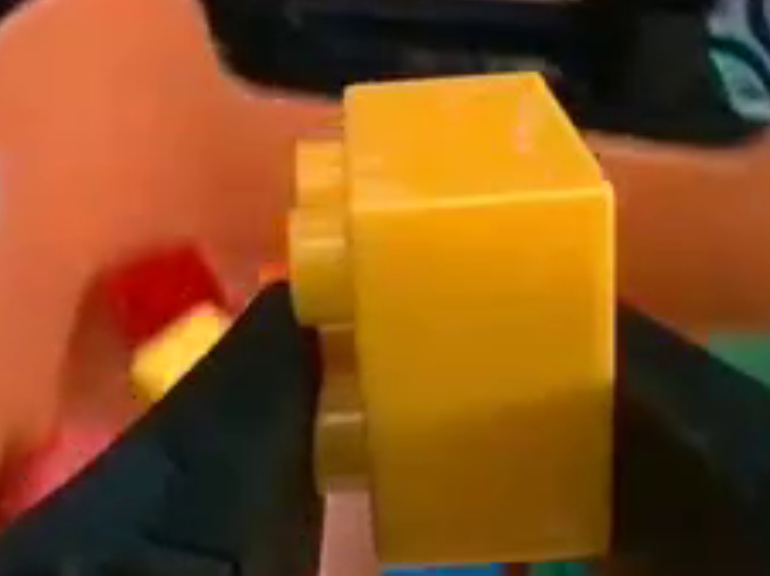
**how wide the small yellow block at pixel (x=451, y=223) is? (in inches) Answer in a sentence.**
The estimated width of the small yellow block at pixel (x=451, y=223) is 0.9in.

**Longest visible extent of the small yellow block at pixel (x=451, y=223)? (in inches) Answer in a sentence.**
Physically, the small yellow block at pixel (x=451, y=223) is about 1.7in in length.

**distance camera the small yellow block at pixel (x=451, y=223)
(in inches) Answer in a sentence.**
The z-distance from the camera to the small yellow block at pixel (x=451, y=223) is 3.2in.

